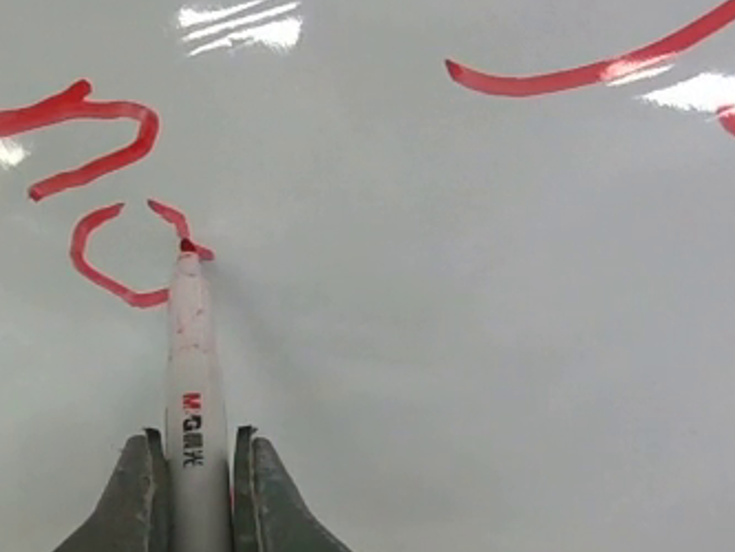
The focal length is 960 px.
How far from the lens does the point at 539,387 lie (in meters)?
0.194

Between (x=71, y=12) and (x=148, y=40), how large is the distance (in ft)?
0.048

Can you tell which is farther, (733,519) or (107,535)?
(733,519)

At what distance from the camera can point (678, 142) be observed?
0.172m

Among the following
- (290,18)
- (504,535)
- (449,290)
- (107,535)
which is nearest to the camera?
(107,535)

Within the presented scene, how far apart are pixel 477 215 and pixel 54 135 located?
0.263 feet

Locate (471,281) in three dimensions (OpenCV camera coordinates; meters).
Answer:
(0.019, 0.001, 0.185)

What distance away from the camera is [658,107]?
0.169 metres

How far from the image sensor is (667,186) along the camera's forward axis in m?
0.175

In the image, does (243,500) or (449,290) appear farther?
(449,290)

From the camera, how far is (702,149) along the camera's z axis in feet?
0.565

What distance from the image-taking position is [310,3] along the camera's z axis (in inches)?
6.47

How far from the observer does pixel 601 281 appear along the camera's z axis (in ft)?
0.602

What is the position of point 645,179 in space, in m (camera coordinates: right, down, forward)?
(0.047, -0.016, 0.175)

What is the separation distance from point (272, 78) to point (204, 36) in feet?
0.046

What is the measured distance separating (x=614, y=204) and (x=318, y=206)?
0.052 metres

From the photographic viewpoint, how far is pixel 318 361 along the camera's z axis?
0.639 ft

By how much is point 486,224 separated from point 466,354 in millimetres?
28

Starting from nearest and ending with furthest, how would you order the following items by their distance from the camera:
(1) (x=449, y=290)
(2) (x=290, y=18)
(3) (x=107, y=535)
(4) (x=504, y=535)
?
(3) (x=107, y=535), (2) (x=290, y=18), (1) (x=449, y=290), (4) (x=504, y=535)

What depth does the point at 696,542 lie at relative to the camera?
0.208 m

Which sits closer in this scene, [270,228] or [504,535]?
[270,228]

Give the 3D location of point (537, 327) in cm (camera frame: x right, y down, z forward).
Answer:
(3.1, 1.0, 18.8)

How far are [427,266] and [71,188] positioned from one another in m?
0.070
